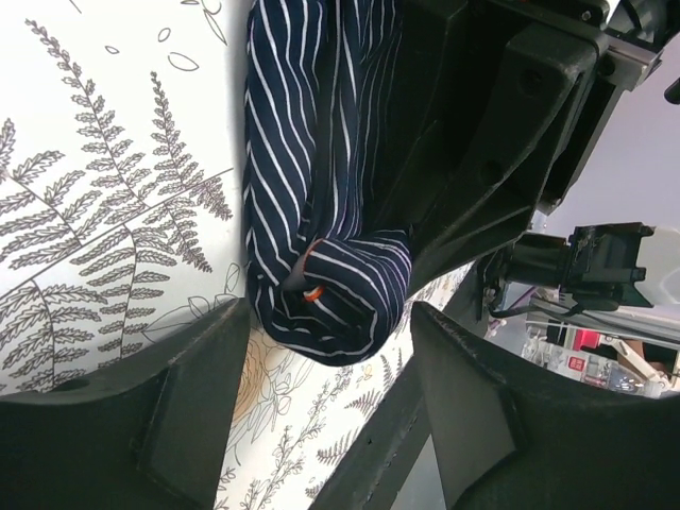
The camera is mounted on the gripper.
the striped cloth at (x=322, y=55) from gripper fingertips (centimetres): 9.2
